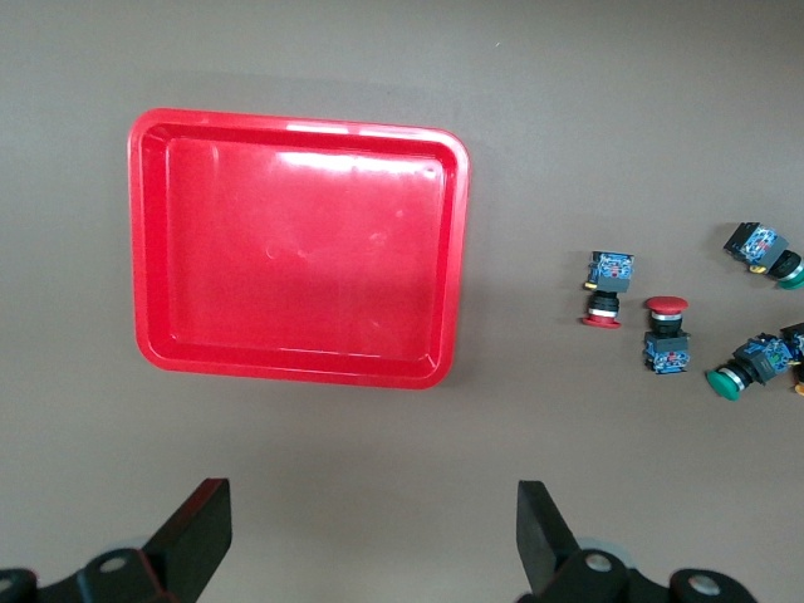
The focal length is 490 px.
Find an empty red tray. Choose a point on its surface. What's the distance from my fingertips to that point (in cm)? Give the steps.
Where the fingertips would meet: pixel (375, 490), depth ≈ 16.4 cm
Empty red tray: pixel (300, 364), depth ≈ 52.6 cm
Forward = object depth − fingertip depth = 52.6 − 16.4 = 36.2 cm
Right of the fingertips ≈ -10.3 cm
Down from the fingertips ≈ 0.0 cm
Straight-line distance = √(forward² + right² + down²) = √(36.2² + (-10.3)² + 0.0²) = 37.6 cm
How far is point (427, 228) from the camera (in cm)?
50.8
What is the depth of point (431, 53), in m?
0.469
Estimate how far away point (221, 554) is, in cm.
14.2
